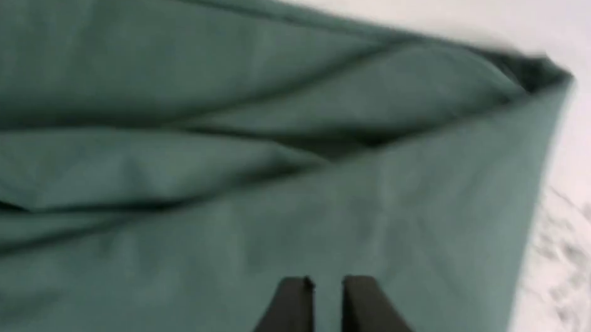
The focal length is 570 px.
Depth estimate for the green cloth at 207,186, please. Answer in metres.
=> 0.280 metres
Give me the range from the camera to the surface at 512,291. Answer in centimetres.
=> 28.1 centimetres
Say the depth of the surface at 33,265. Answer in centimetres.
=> 28.3 centimetres
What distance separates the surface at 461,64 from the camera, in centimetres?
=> 29.2 centimetres
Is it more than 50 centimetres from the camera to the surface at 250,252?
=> nope
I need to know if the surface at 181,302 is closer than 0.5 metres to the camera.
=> yep
